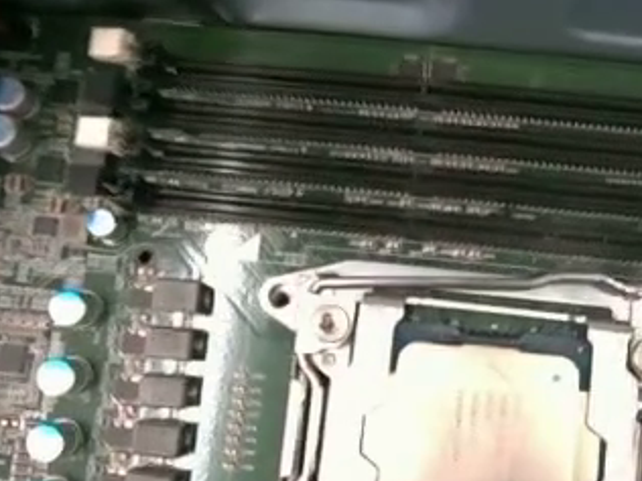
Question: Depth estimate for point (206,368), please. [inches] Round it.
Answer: 7 in.

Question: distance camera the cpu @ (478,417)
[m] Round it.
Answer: 0.17 m.

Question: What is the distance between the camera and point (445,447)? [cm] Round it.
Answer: 17 cm.

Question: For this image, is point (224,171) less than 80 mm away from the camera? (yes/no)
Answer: No.

